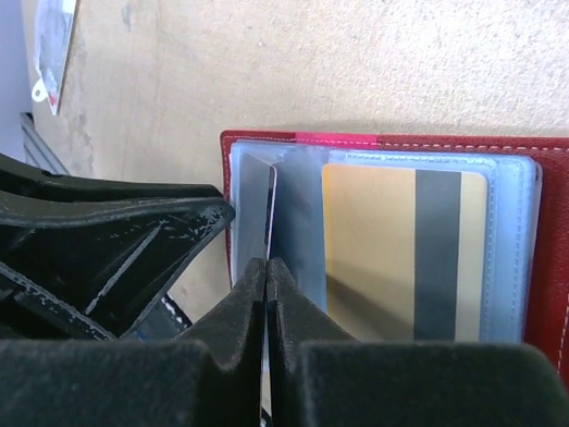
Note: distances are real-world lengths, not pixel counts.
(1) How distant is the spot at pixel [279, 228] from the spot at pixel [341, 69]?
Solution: About 2.6 inches, straight-line.
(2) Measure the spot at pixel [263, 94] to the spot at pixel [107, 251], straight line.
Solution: Just about 3.8 inches.
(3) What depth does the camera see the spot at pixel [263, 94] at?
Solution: 7.3 inches.
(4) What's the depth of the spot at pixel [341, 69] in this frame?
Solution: Looks like 6.0 inches.
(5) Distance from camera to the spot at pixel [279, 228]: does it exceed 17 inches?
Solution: no
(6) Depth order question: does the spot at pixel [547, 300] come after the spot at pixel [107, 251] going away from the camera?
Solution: no
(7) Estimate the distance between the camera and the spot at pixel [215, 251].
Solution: It's 9.6 inches away.
